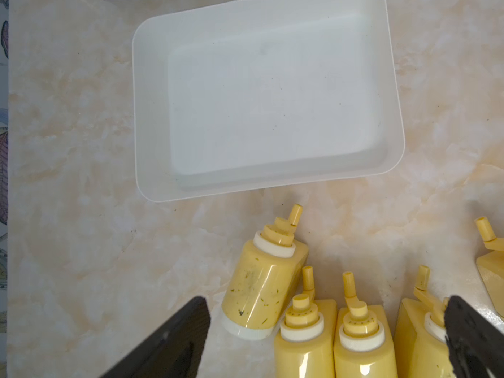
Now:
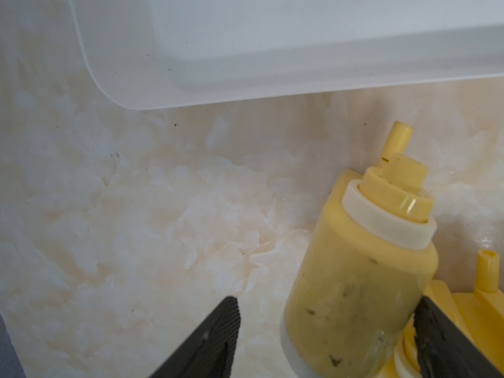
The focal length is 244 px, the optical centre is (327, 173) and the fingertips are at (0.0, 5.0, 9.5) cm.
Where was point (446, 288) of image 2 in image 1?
[334, 303]
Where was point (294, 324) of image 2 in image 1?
[223, 300]
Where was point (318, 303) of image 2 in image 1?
[235, 284]
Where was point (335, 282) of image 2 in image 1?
[242, 271]
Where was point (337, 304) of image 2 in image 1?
[242, 282]
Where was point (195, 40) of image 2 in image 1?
[192, 163]
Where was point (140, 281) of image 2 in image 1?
[132, 324]
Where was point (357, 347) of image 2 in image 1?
[250, 303]
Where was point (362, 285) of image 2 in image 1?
[253, 271]
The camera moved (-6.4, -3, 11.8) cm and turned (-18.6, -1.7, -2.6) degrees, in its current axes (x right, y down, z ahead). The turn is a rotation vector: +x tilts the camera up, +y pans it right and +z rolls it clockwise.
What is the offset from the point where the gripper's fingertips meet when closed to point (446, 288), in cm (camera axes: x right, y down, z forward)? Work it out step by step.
Same point in image 1: (334, 303)
Lens distortion: small
With the camera's turn undone = (334, 303) rotated by (18.6, 1.7, 2.6) degrees = (337, 214)
Shift in x = 337 - 446 = -109 px
Pixels from centre = 337 - 327 = 10 px
Depth = (focal length * move right - pixels from centre * move ahead) / shift = (244 * (-6.4) - 10 * 11.8) / (-109) = (-1561.6 - 118) / (-109) = -1679.6 / (-109) = 15.4 cm
Right of the camera ~ 7.5 cm
Down from the camera ~ 6.8 cm
Offset = (right, down, depth) - fingertips = (7.5, 6.8, 15.4) - (0.0, 5.0, 9.5) = (7.5, 1.8, 5.9) cm
Would the fingertips close on that exact spot? no
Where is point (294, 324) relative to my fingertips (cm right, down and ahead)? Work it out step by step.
Same point in image 1: (223, 300)
Lens distortion: small
With the camera's turn undone = (223, 300) rotated by (18.6, 1.7, 2.6) degrees = (238, 206)
Shift in y = 206 - 324 = -118 px
Pixels from centre = 206 - 173 = 33 px
Depth = (focal length * move down - pixels from centre * move ahead) / shift = (244 * (-3) - 33 * 11.8) / (-118) = (-732 - 389.4) / (-118) = -1121.4 / (-118) = 9.5 cm
Right of the camera ~ -1.3 cm
Down from the camera ~ 5.5 cm
Offset = (right, down, depth) - fingertips = (-1.3, 5.5, 9.5) - (0.0, 5.0, 9.5) = (-1.3, 0.5, 0.0) cm
Would the fingertips close on that exact spot? yes
